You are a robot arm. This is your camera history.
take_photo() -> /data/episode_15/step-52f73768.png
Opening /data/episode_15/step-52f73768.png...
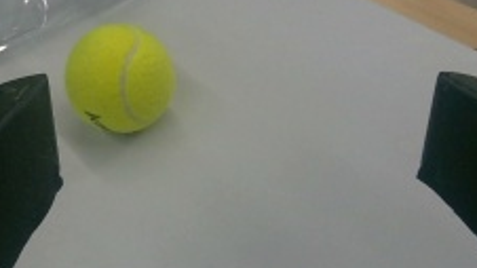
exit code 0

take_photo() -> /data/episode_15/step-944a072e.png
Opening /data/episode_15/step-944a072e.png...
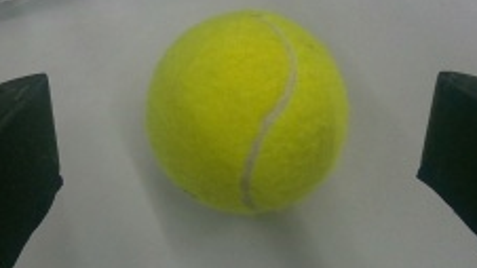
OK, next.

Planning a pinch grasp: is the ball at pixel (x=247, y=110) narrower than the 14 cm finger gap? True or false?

True

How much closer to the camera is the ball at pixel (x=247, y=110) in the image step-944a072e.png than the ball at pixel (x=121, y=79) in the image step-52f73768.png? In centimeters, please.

12.9 cm

